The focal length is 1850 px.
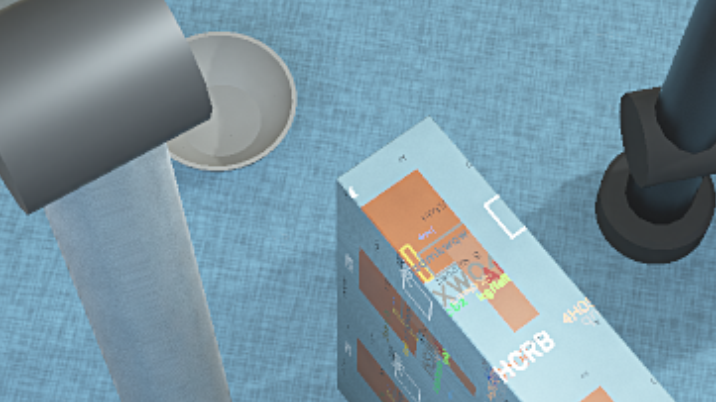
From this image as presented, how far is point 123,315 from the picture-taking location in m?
0.751

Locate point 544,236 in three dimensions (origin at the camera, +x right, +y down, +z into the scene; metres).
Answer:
(0.128, 0.025, 1.268)

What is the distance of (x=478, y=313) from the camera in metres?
0.886

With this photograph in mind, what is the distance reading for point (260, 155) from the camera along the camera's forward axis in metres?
1.251

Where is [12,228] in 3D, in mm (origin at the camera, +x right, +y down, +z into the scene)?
(-231, 19, 1267)

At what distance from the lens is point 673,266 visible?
126.0cm

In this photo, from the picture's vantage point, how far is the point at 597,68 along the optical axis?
132.1 cm

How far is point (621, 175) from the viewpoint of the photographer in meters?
1.249

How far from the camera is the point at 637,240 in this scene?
4.041 ft

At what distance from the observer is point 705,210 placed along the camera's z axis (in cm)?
123.9

